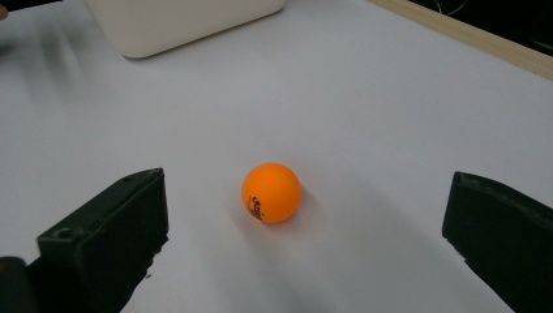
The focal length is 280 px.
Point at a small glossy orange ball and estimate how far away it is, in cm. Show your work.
Pixel: (273, 192)
Endpoints: (258, 166), (285, 220)
Size in pixels = √((285 − 258)² + (220 − 166)²) = 60 px
Real size ≈ 3.9 cm
Distance = focal length × real size ÷ size in pixels = 280 × 3.9 ÷ 60 = 18.2 cm
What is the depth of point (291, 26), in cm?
37.8
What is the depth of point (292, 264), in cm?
18.2
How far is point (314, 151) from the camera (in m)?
0.24
